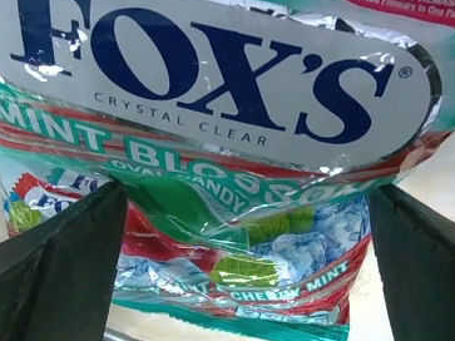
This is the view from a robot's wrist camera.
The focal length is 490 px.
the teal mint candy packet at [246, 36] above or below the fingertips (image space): above
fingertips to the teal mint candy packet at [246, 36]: 6.8 centimetres
